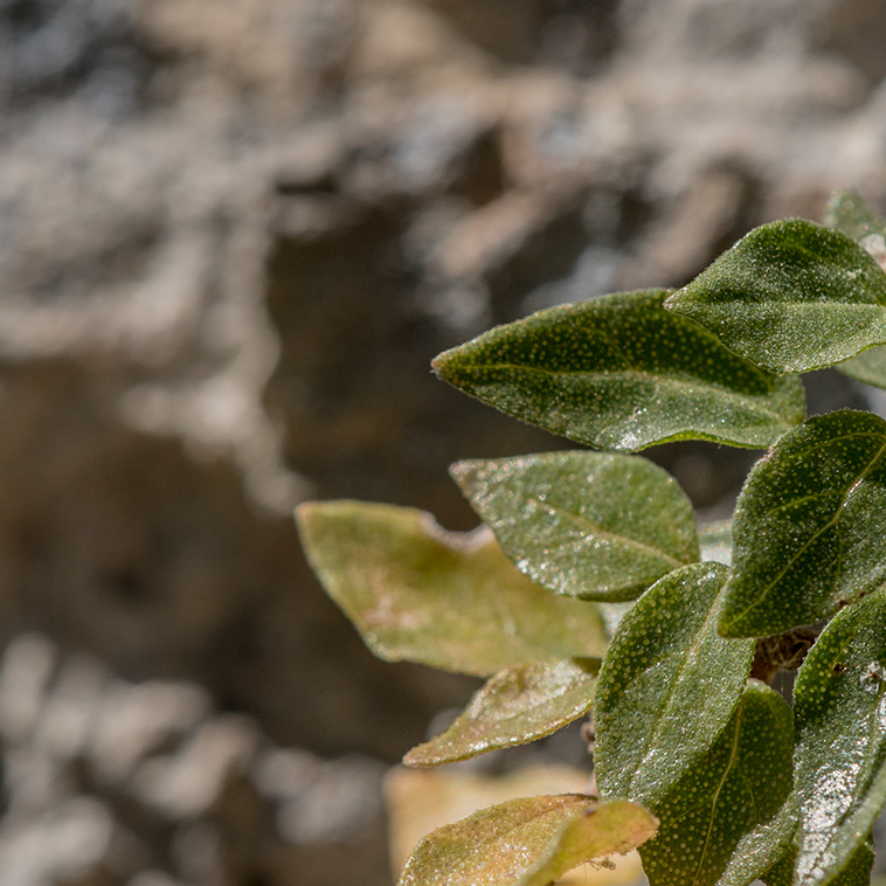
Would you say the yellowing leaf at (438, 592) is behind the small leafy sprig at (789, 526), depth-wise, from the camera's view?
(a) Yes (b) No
(a)
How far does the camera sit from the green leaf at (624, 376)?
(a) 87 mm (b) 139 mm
(a)
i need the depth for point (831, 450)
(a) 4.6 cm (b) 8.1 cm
(b)
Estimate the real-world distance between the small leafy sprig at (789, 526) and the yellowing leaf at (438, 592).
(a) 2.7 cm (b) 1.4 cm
(a)
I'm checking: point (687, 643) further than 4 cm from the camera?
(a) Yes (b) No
(a)
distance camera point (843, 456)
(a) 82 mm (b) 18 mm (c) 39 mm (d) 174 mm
(a)
